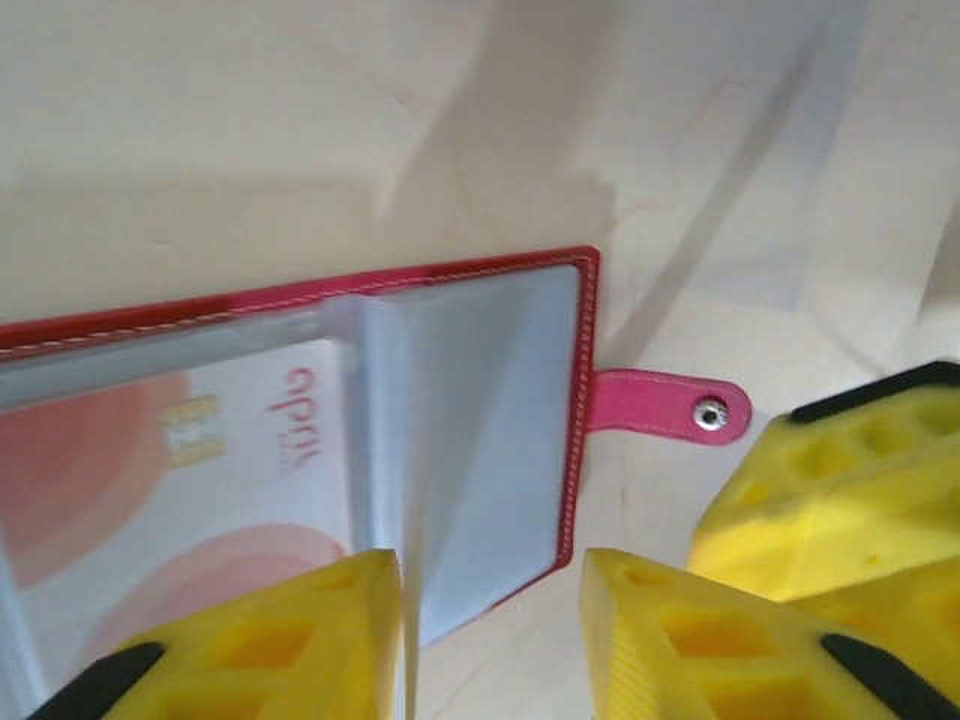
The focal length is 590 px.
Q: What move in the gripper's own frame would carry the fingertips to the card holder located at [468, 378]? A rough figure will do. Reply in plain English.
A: Should be 0 cm to the left, 1 cm up and 5 cm forward.
